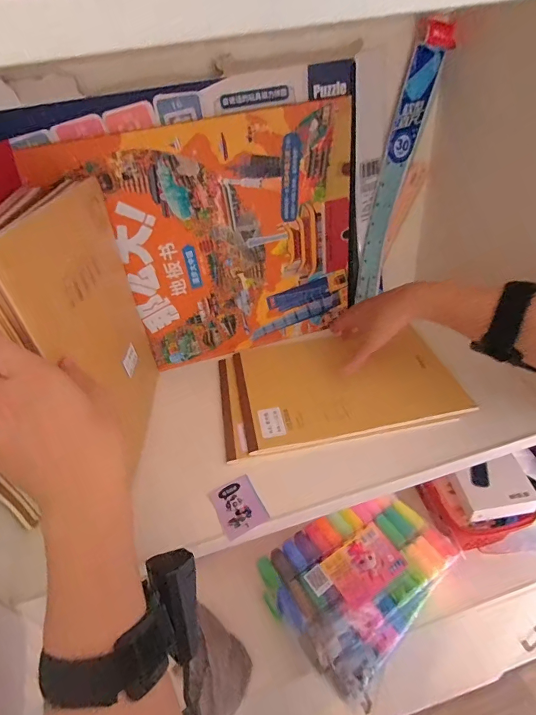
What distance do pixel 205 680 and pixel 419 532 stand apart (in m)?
0.390

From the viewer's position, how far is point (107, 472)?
0.837ft

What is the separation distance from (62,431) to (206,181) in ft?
1.005

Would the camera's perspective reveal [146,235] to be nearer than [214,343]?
Yes

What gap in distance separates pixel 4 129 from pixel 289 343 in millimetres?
367

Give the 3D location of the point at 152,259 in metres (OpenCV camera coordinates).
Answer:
(-0.136, -0.115, 0.462)

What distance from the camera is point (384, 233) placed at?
0.556m

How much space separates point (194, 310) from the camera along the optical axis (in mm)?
515

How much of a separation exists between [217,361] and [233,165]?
253 mm

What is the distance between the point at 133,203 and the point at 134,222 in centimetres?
2.0

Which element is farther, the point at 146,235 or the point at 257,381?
the point at 257,381

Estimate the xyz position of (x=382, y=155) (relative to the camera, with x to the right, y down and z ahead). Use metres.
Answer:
(0.144, -0.256, 0.495)

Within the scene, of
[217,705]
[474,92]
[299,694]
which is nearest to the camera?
[474,92]

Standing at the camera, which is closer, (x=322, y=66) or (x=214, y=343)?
(x=322, y=66)

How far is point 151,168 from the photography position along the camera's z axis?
0.405 m

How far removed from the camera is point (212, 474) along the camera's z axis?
40.6 centimetres

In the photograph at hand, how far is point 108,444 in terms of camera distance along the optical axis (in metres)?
0.262

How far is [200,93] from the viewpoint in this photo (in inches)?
15.23

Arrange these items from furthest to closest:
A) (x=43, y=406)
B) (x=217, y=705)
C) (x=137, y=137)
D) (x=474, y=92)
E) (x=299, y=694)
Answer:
1. (x=299, y=694)
2. (x=217, y=705)
3. (x=474, y=92)
4. (x=137, y=137)
5. (x=43, y=406)

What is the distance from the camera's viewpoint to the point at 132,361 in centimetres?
44.6

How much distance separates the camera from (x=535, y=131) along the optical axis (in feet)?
1.265

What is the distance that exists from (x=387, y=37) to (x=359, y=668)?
795 millimetres

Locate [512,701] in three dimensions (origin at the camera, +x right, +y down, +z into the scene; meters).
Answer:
(0.661, 0.930, 1.071)
